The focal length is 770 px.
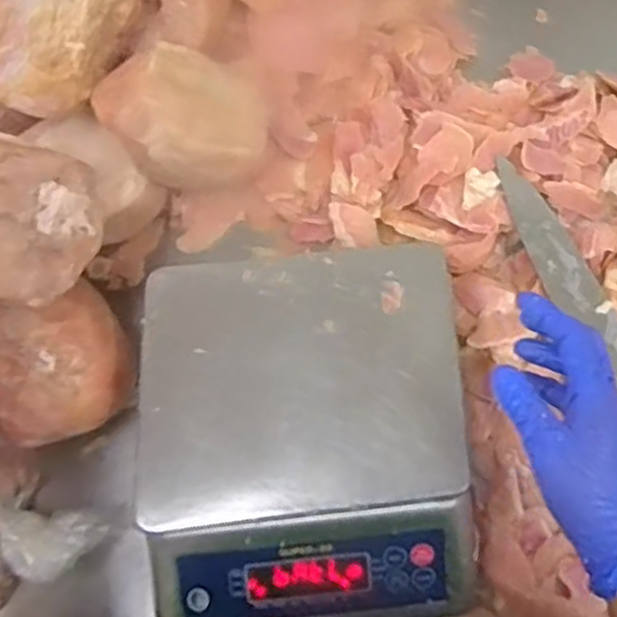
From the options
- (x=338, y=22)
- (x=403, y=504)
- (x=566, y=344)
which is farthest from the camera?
(x=338, y=22)

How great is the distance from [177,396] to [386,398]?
144 mm

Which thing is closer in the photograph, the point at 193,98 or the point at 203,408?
the point at 203,408

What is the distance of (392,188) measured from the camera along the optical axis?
0.702 m

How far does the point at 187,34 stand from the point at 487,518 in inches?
18.75

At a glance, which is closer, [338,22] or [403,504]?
[403,504]

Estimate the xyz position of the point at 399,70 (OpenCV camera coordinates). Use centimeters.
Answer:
(8.9, -23.5, 73.3)

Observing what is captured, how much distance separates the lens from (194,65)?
65.7 cm

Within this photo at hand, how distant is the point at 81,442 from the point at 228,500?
7.16 inches

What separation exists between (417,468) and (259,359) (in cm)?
13.5

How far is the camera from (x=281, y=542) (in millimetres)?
561

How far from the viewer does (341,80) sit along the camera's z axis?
74.4cm

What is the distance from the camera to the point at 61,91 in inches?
25.23

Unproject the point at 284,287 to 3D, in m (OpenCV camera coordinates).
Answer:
(-0.016, -0.017, 0.583)

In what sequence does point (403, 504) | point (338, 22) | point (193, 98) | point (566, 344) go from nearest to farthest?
point (566, 344), point (403, 504), point (193, 98), point (338, 22)

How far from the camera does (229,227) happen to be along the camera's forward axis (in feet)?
2.367

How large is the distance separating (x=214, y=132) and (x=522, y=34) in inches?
13.59

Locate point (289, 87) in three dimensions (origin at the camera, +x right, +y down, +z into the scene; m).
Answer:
(-0.018, -0.215, 0.738)

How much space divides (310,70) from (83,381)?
349 millimetres

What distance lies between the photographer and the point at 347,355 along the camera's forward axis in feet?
1.858

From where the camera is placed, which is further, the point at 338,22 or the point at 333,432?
the point at 338,22

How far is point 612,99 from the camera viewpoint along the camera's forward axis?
0.693m

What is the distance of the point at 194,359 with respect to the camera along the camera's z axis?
22.60 inches
